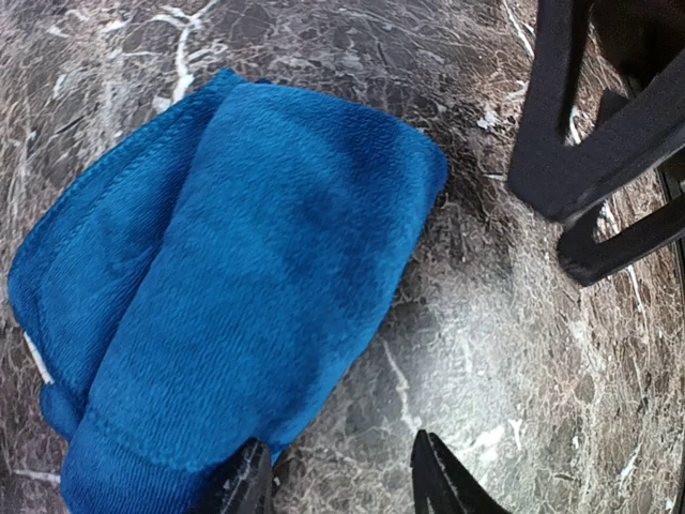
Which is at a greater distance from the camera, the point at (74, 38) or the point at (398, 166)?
The point at (74, 38).
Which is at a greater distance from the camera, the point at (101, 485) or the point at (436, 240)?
The point at (436, 240).
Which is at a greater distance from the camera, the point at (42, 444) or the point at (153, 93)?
The point at (153, 93).
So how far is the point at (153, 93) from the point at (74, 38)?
7.9 centimeters.
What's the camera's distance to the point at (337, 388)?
13.6 centimeters.
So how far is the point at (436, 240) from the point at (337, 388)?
7.5 centimeters.
